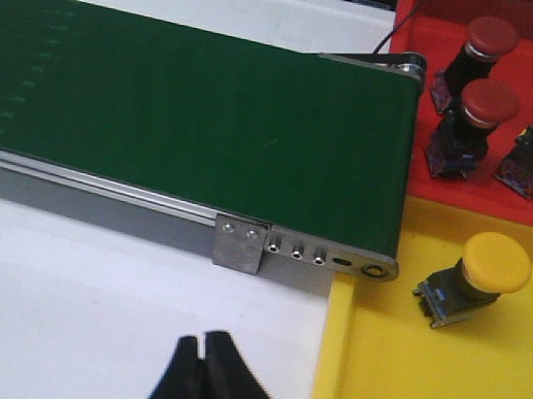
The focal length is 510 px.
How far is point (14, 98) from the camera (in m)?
0.352
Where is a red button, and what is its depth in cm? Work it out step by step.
Location: (493, 36)
Edge pixels: (468, 36), (517, 36)
Size in pixels = 517 - 468 = 49 px
Physical size ≈ 3.5 cm
Distance from the camera = focal length × physical size / size in pixels = 510 × 3.5 / 49 = 36.4 cm
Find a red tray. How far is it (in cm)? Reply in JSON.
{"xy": [435, 33], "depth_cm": 49.6}
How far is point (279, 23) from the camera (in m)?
0.501
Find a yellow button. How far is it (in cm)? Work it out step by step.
Location: (497, 263)
Edge pixels: (496, 232), (496, 292)
Size in pixels = 292 - 232 = 60 px
Physical size ≈ 3.7 cm
Distance from the camera = focal length × physical size / size in pixels = 510 × 3.7 / 60 = 31.4 cm
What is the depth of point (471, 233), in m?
0.376
